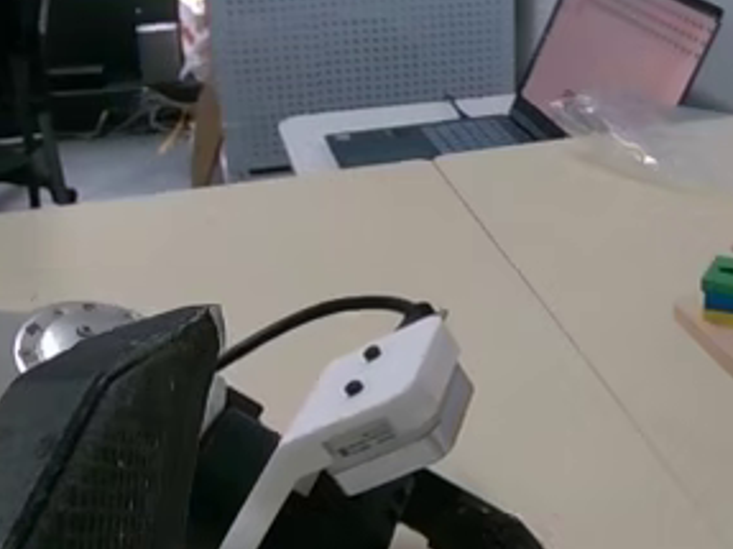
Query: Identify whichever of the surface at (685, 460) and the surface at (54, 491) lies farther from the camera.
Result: My answer is the surface at (685, 460).
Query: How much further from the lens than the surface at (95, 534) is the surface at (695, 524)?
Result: The surface at (695, 524) sits 0.327 m further back.
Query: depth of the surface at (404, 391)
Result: Maybe 0.291 m.
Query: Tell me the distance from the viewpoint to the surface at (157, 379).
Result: 0.089 m or so.
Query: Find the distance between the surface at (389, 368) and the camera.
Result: It's roughly 0.305 m from the lens.
